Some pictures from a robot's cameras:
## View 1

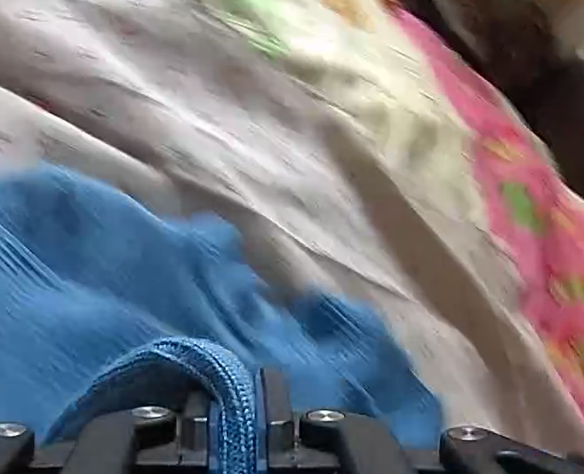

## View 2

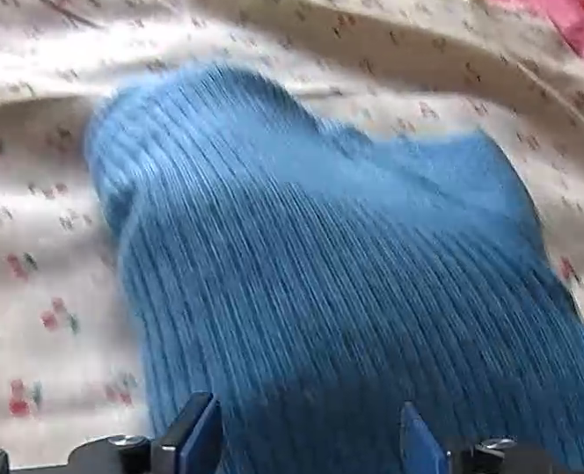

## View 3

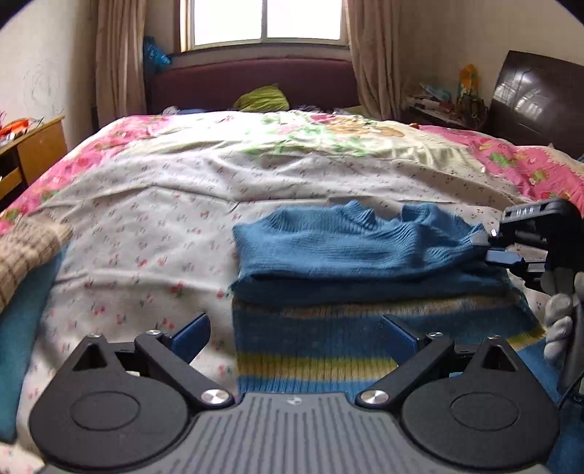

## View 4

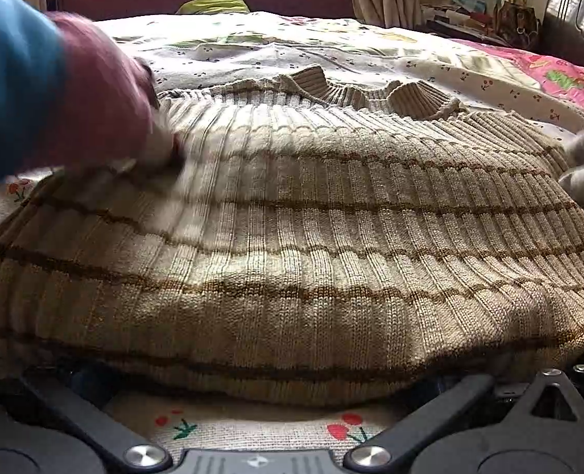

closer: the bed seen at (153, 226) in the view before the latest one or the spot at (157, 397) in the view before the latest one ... the spot at (157, 397) in the view before the latest one
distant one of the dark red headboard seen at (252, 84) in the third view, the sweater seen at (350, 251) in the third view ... the dark red headboard
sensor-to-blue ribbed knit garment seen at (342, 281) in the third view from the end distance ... 200 millimetres
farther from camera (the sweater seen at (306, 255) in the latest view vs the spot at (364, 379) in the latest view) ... the sweater seen at (306, 255) in the latest view
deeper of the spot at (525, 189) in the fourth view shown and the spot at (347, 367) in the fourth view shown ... the spot at (525, 189) in the fourth view shown
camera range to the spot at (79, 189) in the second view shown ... 300 millimetres
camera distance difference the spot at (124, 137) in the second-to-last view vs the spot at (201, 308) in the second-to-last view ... 567 millimetres
